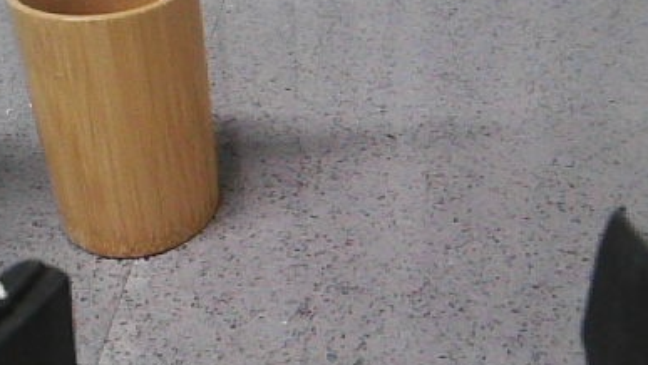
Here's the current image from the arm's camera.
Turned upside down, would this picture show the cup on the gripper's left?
no
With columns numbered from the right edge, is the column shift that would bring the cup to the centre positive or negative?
negative
